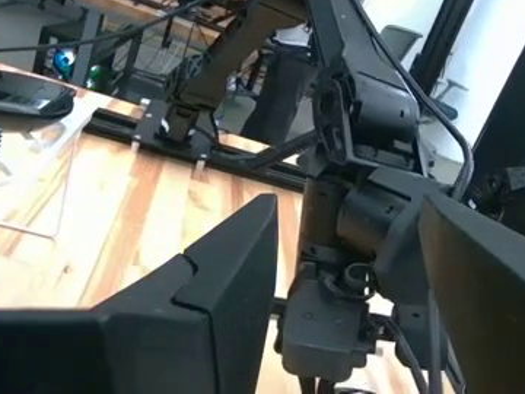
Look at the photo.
How much reach is still needed along the approach axis to get level with the glossy black plate seen at 6,94? Use cm. Tell me briefly. About 27.1 centimetres.
The glossy black plate seen at 6,94 sits on which side of the fingers, left or right? Tell me briefly. Hmm, left.
